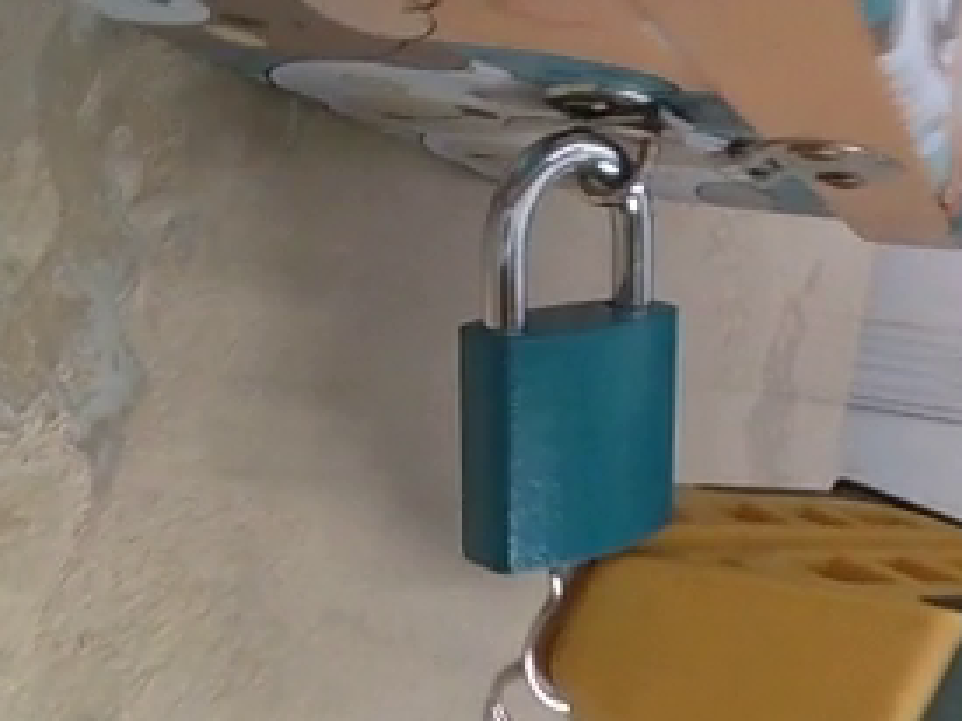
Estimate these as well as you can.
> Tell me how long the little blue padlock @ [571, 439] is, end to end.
4.2 centimetres
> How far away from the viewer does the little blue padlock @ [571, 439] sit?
13.3 centimetres
